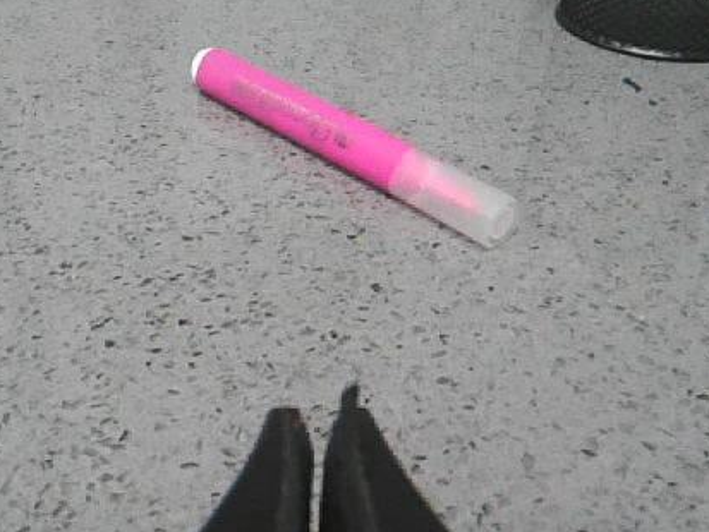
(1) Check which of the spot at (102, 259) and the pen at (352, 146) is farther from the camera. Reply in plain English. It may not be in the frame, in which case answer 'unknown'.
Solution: My answer is the pen at (352, 146).
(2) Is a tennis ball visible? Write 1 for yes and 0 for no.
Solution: 0
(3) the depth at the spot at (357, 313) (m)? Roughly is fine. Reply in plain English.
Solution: The camera is 0.21 meters from the spot at (357, 313).
